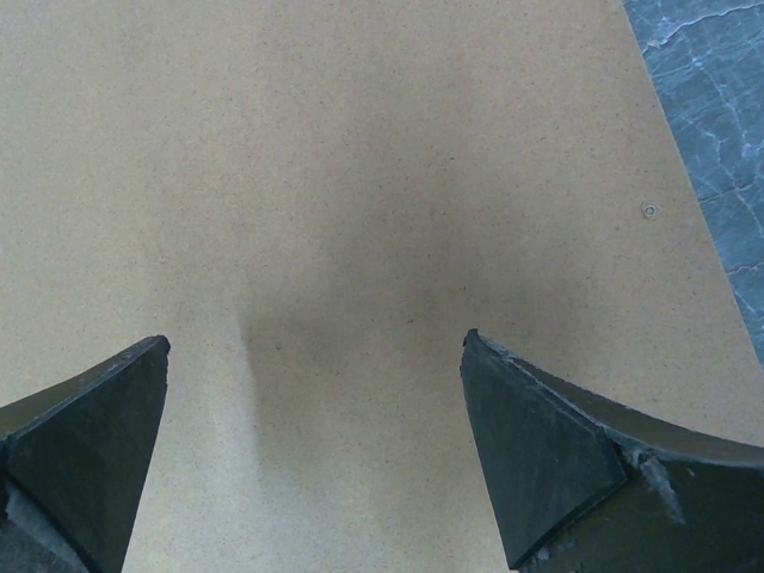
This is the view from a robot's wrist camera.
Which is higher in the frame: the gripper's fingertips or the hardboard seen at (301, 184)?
The hardboard seen at (301, 184).
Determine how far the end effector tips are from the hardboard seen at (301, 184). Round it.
7 centimetres.
